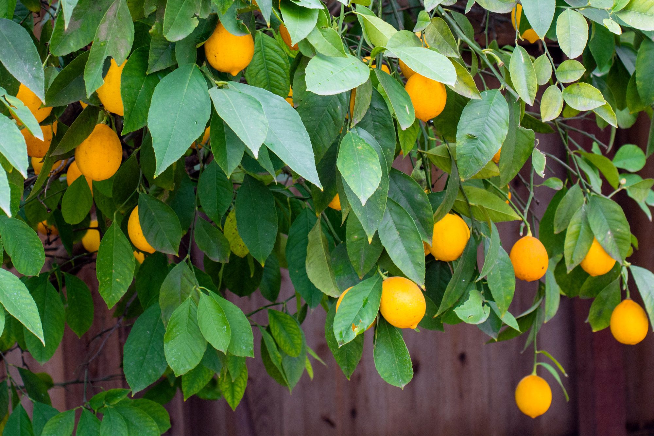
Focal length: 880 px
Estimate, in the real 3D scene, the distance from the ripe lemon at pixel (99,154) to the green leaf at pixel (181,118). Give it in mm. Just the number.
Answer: 320
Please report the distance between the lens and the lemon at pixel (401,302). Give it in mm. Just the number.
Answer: 1038
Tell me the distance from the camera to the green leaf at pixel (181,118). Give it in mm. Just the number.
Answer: 890
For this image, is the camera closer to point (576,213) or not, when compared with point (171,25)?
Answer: No
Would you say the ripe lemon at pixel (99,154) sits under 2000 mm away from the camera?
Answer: Yes
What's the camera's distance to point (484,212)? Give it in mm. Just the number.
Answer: 1200
